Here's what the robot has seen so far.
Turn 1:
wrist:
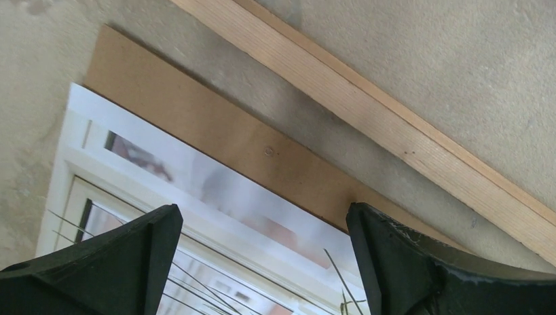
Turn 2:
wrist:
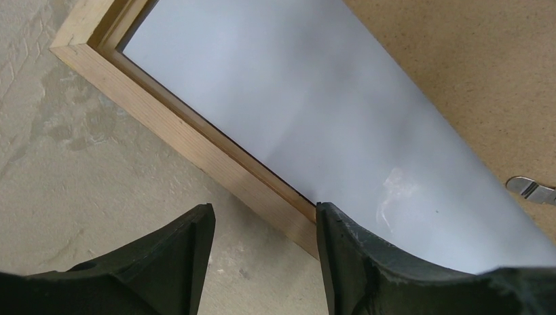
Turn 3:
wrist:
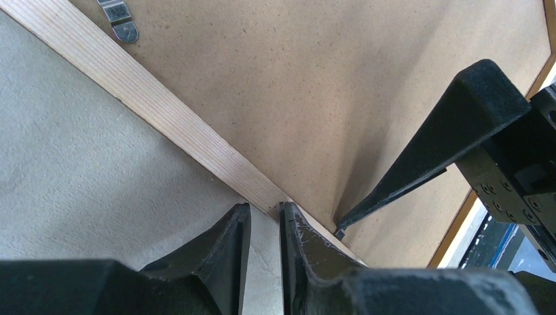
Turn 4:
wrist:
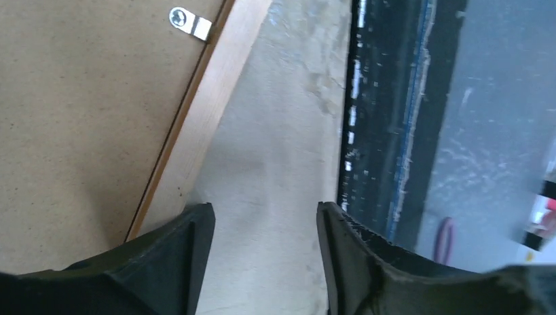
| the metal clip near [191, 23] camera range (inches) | 4.5 |
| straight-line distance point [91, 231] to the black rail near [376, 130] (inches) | 7.1 |
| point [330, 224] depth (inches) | 5.1 |
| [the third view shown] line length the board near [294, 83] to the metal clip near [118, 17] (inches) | 3.2 |
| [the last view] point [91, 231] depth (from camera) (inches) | 4.6 |
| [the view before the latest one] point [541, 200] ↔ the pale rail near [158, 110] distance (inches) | 5.9 |
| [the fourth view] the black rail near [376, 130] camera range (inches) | 8.2 |
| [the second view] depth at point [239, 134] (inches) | 6.5 |
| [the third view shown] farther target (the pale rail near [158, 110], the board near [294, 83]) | board |
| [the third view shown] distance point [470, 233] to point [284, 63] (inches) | 12.0 |
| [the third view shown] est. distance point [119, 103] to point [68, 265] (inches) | 4.0 |
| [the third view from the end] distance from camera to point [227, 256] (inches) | 6.8 |
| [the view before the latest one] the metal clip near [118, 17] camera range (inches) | 4.2 |
